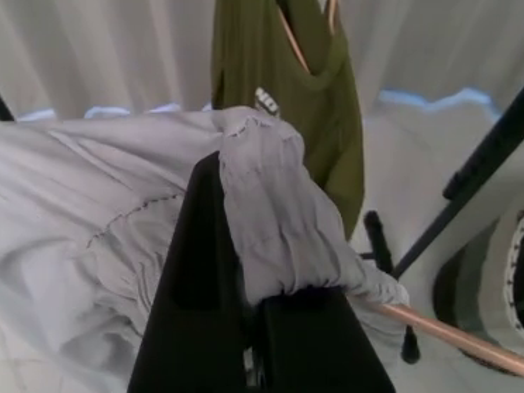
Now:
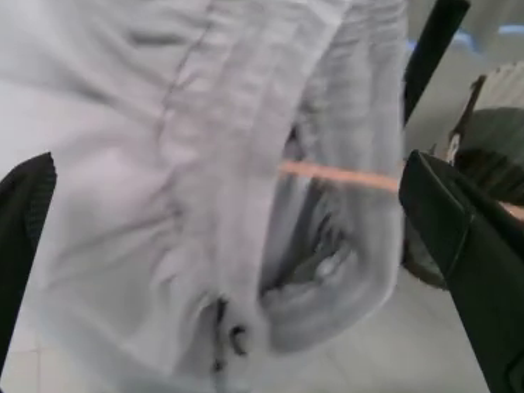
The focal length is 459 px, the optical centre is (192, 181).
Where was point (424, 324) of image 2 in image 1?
out of view
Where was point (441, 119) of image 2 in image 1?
[507, 180]
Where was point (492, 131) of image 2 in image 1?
out of view
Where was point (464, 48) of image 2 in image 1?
out of view
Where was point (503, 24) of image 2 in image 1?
out of view
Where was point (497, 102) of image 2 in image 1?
out of view
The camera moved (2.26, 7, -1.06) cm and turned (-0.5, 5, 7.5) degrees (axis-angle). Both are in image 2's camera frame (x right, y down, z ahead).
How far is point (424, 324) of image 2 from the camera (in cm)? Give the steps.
In image 1: out of view, so can't triangulate
Depth by eye ~ 116.1 cm
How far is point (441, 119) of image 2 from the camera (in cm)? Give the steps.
In image 1: (507, 180)
Lens distortion: small
Without the rotation = (507, 180) rotated by (0.5, -5, -7.5) degrees = (449, 140)
Parallax in y = 140 - 119 = 21 px
Pixels from centre = 140 - 181 = -41 px
Depth = (focal length * move down - pixels from centre * move ahead) / parallax = (459 * 7 - (-41) * (-1.06)) / 21 = (3213 - 43.46) / 21 = 3169.54 / 21 = 150.9 cm
